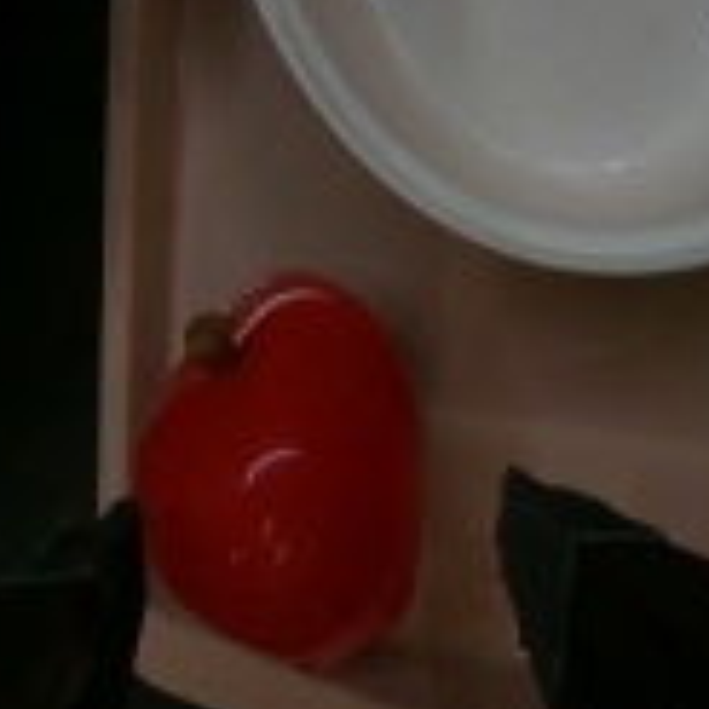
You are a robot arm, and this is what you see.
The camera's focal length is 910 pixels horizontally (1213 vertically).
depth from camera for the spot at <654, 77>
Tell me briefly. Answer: Measured from the camera, the spot at <654, 77> is 180mm away.
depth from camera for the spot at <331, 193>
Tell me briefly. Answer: Measured from the camera, the spot at <331, 193> is 195mm away.
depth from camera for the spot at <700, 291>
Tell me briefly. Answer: Measured from the camera, the spot at <700, 291> is 183mm away.
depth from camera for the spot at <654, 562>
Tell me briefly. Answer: Measured from the camera, the spot at <654, 562> is 112mm away.
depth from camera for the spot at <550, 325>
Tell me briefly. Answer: Measured from the camera, the spot at <550, 325> is 188mm away.
